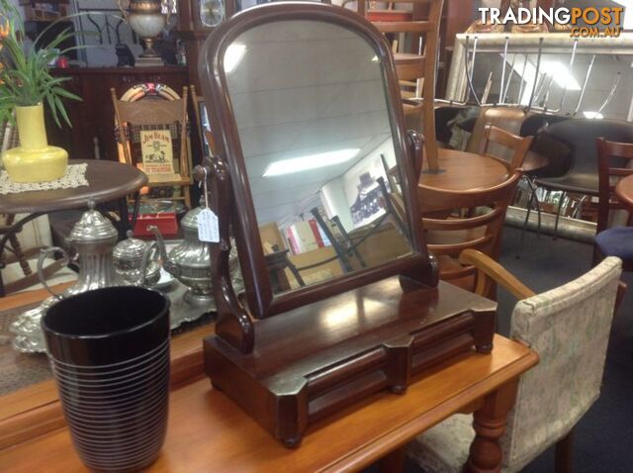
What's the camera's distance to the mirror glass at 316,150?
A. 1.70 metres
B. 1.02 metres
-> A
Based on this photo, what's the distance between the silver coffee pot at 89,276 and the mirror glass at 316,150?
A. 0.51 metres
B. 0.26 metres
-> A
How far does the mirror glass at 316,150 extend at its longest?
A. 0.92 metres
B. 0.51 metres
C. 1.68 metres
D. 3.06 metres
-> B
